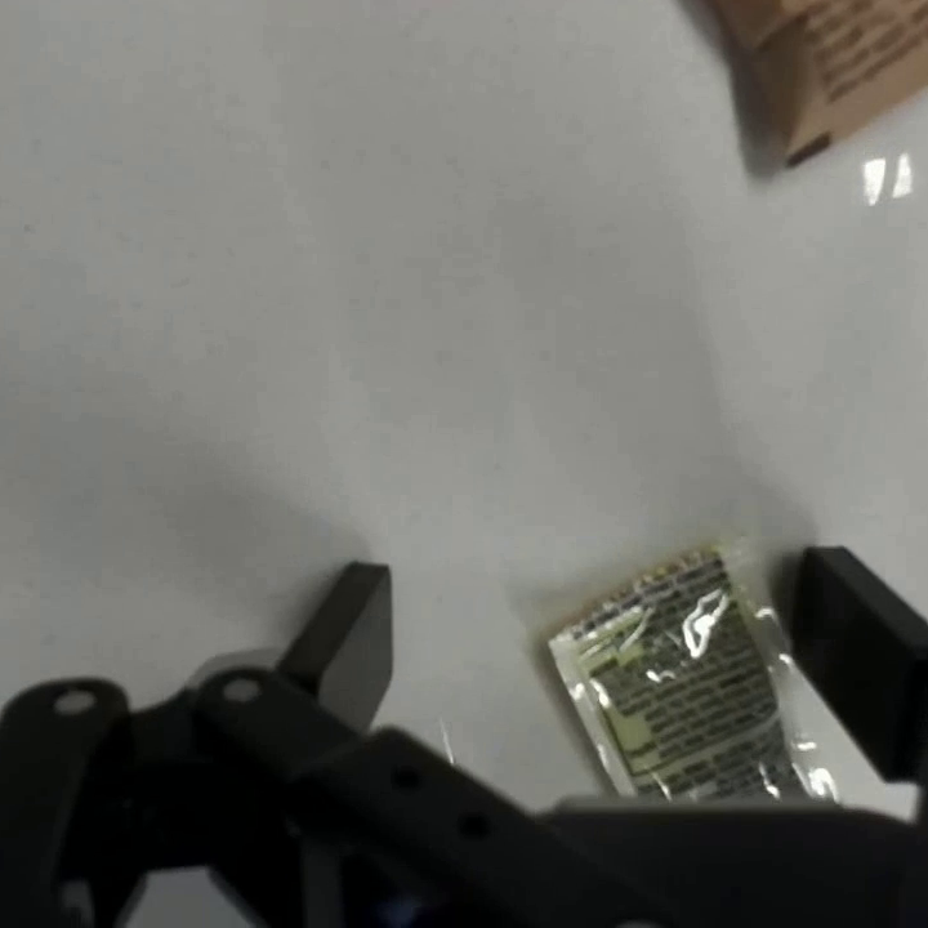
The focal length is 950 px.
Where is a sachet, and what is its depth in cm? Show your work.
Pixel: (683, 701)
Endpoints: (582, 728), (778, 668)
Apparent size = √((778 - 582)² + (728 - 668)²) = 205 px
Real size ≈ 3.7 cm
Distance = focal length × real size / apparent size = 950 × 3.7 / 205 = 17.1 cm
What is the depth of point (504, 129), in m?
0.142
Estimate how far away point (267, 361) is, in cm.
14.6
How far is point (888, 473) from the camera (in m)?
0.163
